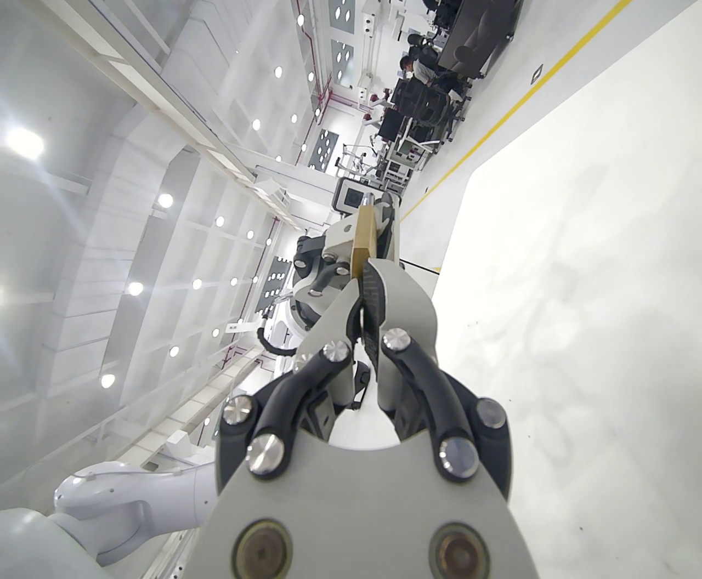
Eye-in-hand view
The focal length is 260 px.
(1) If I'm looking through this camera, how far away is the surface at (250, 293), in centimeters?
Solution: About 683 cm.
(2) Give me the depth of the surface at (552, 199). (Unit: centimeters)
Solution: About 33 cm.
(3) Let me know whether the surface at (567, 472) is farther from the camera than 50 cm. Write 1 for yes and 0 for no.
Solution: 0
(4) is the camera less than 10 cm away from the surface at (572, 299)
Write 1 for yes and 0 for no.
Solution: 0
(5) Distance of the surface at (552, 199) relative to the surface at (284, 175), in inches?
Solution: About 222 in.
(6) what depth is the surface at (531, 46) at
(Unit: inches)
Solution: About 84 in.
